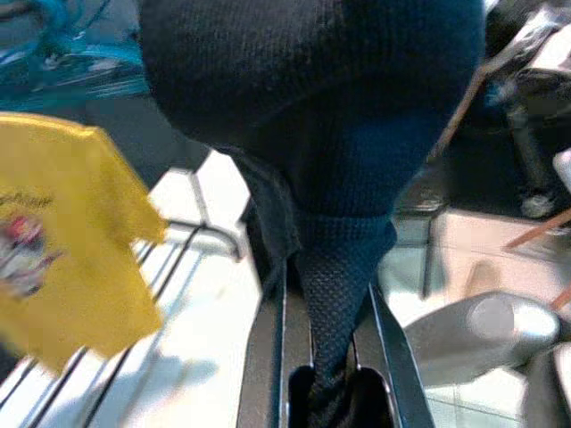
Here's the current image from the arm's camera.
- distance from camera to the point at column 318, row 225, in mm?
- 69 millimeters
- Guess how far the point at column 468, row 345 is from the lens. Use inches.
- 15.6 inches
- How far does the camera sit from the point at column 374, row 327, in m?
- 0.070 meters
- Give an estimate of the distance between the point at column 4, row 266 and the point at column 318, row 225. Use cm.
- 62.3 centimeters
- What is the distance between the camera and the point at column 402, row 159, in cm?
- 6.6 centimeters
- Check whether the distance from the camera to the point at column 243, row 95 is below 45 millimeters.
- no
